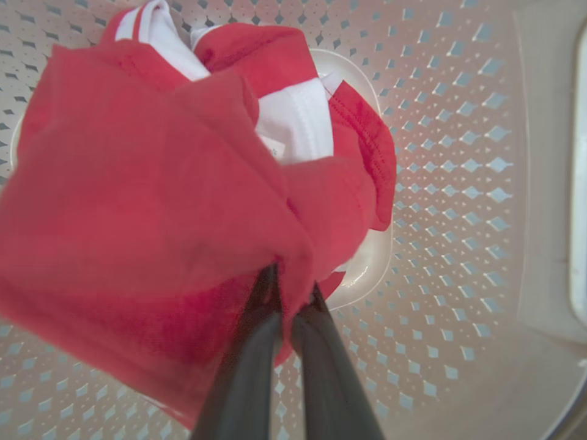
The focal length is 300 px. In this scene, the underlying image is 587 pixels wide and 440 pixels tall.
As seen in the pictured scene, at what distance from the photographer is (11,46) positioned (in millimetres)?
149

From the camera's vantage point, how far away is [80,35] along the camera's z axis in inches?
6.16

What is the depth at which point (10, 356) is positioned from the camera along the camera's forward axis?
0.149 m

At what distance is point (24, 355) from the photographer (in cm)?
15.1
